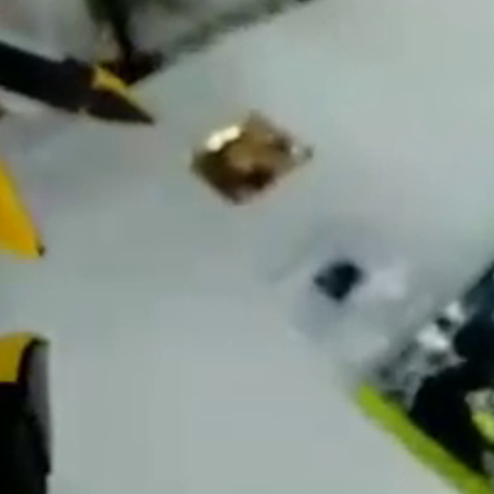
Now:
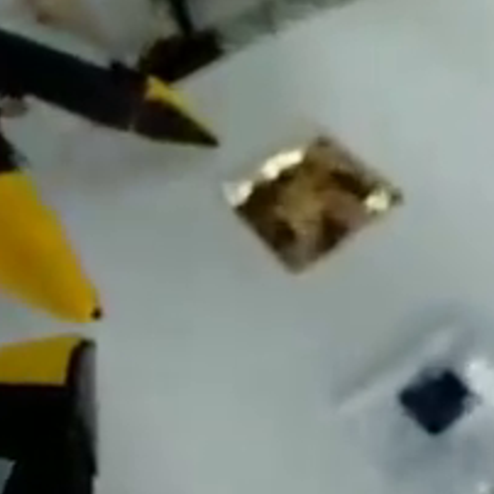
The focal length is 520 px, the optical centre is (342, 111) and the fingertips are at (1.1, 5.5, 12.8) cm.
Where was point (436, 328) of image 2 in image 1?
[341, 236]
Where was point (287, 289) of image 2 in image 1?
[225, 218]
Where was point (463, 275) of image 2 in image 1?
[364, 201]
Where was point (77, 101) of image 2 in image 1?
[37, 90]
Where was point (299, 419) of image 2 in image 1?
[232, 304]
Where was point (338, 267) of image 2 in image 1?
[266, 201]
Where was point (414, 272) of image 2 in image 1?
[326, 201]
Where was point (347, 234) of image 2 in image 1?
[273, 179]
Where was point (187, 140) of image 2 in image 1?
[132, 120]
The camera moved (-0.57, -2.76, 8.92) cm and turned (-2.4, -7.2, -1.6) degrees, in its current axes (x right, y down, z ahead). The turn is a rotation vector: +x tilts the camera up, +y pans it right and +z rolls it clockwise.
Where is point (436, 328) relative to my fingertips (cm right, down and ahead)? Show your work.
In image 1: (341, 236)
Lens distortion: too large to triangulate
Depth: about 18.2 cm
Right of the camera: about 3.5 cm
Down from the camera: about 8.2 cm
Offset = (right, down, depth) - fingertips = (3.5, 8.2, 18.2) - (1.1, 5.5, 12.8) = (2.4, 2.7, 5.4) cm
Between the fingers? no
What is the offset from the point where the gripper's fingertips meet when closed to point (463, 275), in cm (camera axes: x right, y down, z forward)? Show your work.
In image 1: (364, 201)
Lens distortion: too large to triangulate
Depth: about 19.8 cm
Right of the camera: about 4.9 cm
Down from the camera: about 6.6 cm
Offset = (right, down, depth) - fingertips = (4.9, 6.6, 19.8) - (1.1, 5.5, 12.8) = (3.8, 1.1, 7.0) cm
Between the fingers? no
